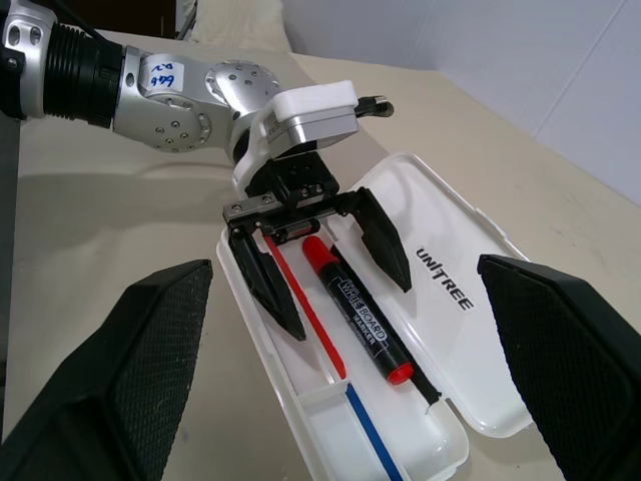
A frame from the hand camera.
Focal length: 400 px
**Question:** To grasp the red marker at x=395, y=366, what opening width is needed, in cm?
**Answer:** 1.7 centimetres

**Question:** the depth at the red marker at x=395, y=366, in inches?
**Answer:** 9.4 inches

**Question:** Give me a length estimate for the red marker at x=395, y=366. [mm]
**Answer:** 117 millimetres

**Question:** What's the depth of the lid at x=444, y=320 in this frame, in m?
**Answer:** 0.266 metres

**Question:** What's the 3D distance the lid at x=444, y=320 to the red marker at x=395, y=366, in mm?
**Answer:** 52 millimetres

